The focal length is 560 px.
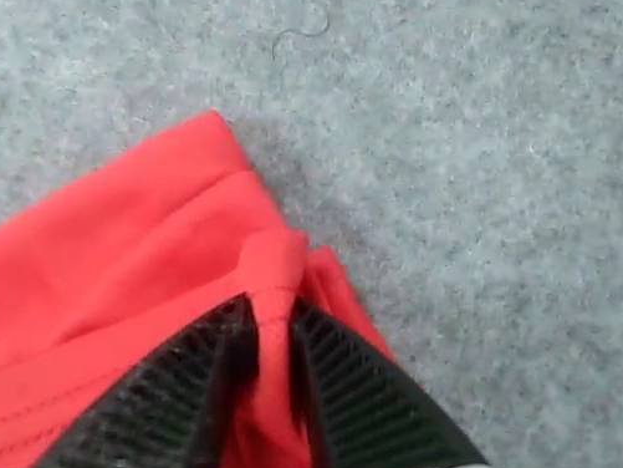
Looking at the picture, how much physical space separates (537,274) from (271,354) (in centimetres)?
7.2

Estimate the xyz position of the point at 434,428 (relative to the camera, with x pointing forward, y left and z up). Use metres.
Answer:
(0.091, -0.020, -0.031)

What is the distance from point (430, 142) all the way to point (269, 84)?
0.05 metres

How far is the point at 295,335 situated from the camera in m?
0.12

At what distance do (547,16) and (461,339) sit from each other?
0.09 m

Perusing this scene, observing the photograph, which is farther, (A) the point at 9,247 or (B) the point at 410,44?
(B) the point at 410,44

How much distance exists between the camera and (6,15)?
0.16 metres

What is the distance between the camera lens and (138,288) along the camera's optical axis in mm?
133

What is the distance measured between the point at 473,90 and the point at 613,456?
9.8 cm

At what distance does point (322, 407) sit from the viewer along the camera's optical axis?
9.7 centimetres

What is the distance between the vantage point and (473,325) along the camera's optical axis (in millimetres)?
143

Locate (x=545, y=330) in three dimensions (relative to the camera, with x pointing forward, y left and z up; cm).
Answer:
(14.3, -5.8, -2.4)

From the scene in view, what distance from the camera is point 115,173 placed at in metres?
0.14

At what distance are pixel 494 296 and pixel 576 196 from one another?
0.114ft

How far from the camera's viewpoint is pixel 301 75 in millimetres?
154

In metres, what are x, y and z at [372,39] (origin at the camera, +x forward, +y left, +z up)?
(0.156, -0.017, 0.053)

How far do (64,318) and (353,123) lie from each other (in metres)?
0.09

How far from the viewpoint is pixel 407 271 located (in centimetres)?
14.5

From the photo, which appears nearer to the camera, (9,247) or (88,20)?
(9,247)

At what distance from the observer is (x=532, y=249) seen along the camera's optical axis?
146mm
